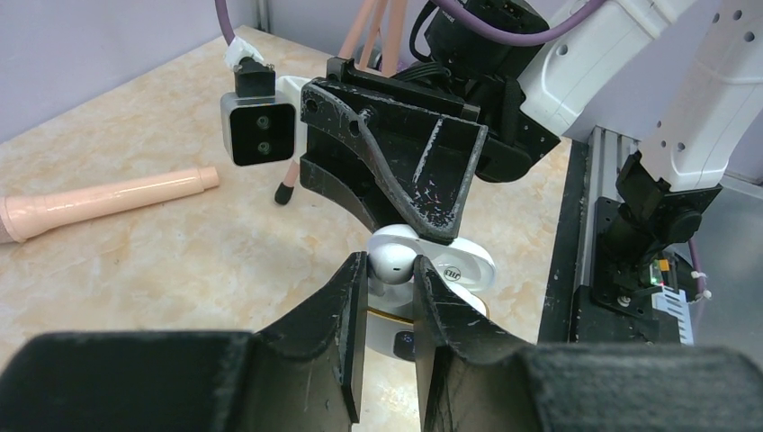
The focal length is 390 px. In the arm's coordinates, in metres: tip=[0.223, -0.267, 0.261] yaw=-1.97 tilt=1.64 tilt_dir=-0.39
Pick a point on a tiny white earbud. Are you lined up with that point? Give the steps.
Tiny white earbud: pixel (393, 256)
Spot straight below the gripper: (387, 266)
Error right in the picture ≈ 0.001 m
Error up in the picture ≈ 0.000 m
Picture right, in the arm's axes = (cos(yaw), sin(yaw)) = (cos(-1.97), sin(-1.97)) = (-0.389, -0.921)
Picture up, in the arm's axes = (-sin(yaw), cos(yaw)) = (0.921, -0.389)
Move = error right × picture right + error up × picture up = 0.001 × (-0.389, -0.921) + 0.000 × (0.921, -0.389) = (0.000, -0.001) m
Goal = tip + move = (0.223, -0.267) + (0.000, -0.001) = (0.223, -0.268) m
Distance to move = √(0.000² + (-0.001)²) = 0.001 m
Lined up (within 0.02 m)? 0.001 < 0.02, so yes
